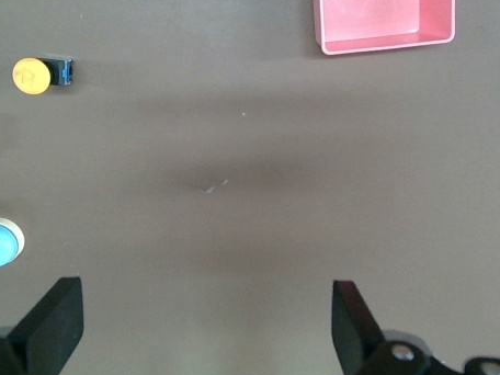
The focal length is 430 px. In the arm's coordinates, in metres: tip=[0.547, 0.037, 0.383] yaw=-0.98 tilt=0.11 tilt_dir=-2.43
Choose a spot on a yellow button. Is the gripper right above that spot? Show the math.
Yellow button: at (31, 74)
Where the gripper would land: (223, 116)
Gap right in the picture ≈ -0.202 m
Gap up in the picture ≈ 0.063 m
Picture right, in the arm's axes = (cos(yaw), sin(yaw)) = (cos(-0.98), sin(-0.98)) = (0.557, -0.830)
Picture up, in the arm's axes = (-sin(yaw), cos(yaw)) = (0.830, 0.557)
Move = gap right · picture right + gap up · picture up = -0.202 · (0.557, -0.830) + 0.063 · (0.830, 0.557) = (-0.060, 0.203) m
New position = tip + move = (0.547, 0.037) + (-0.060, 0.203) = (0.487, 0.240) m
Distance to move = √((-0.060)² + 0.203²) = 0.212 m
Lined up (within 0.02 m)? 0.212 ≥ 0.02, so no
